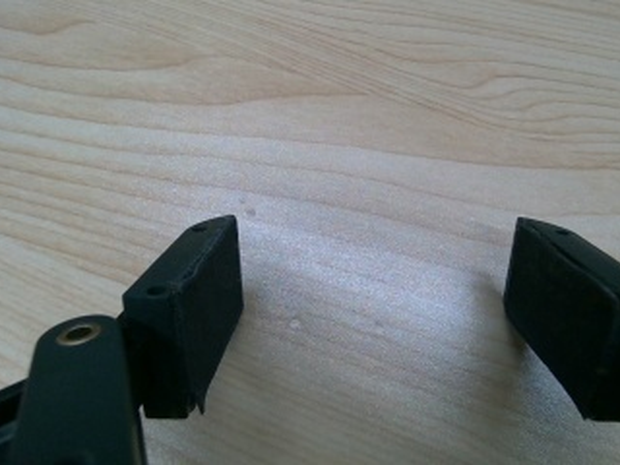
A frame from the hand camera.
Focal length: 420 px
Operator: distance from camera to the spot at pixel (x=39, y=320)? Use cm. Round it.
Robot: 11 centimetres
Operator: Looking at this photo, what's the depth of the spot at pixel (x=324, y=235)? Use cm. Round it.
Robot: 11 centimetres
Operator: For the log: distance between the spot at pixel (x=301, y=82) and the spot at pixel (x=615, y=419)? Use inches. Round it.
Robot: 5 inches
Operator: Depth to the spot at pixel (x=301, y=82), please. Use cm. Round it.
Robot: 14 centimetres
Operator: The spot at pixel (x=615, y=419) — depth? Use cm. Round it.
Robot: 6 centimetres
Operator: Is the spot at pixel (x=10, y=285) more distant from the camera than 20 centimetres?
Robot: nope
